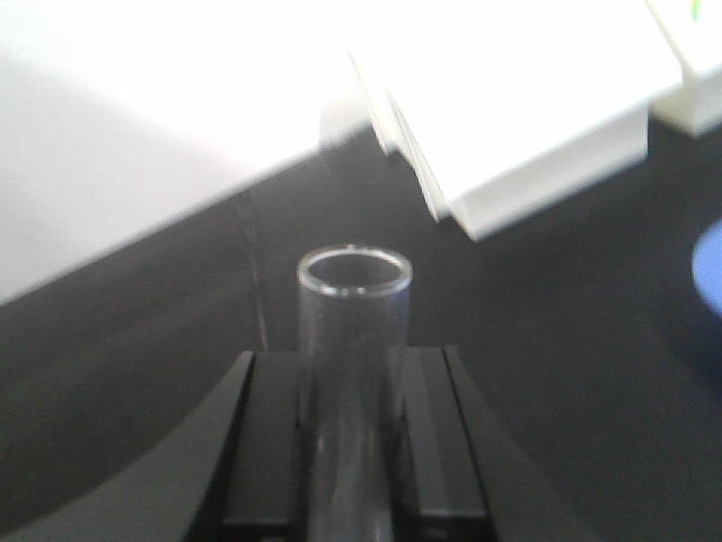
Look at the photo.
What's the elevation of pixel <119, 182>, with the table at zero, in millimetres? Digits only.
66
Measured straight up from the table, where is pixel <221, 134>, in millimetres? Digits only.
63
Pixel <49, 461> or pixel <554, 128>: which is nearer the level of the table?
pixel <49, 461>
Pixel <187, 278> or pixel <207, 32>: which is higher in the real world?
pixel <207, 32>
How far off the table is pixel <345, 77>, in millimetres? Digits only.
57
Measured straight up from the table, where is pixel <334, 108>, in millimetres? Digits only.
34
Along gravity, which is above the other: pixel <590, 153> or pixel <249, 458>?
pixel <249, 458>
